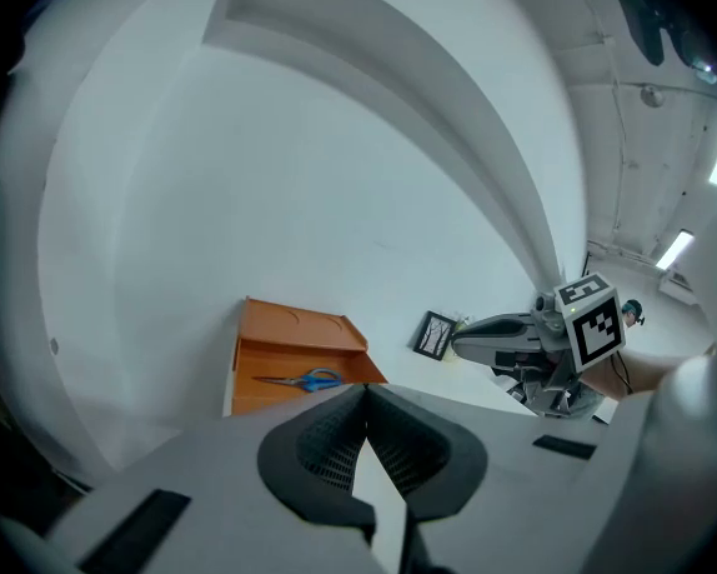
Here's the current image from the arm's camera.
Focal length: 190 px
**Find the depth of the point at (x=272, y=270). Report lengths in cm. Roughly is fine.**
42 cm or so.

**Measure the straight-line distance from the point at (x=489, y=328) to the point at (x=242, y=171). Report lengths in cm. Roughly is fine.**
Estimated: 53 cm.

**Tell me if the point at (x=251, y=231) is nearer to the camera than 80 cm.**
Yes.

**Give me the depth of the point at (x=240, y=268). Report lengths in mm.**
Depth: 384 mm.

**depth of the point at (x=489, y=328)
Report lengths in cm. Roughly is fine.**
I'd estimate 22 cm.

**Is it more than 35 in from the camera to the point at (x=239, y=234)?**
No.

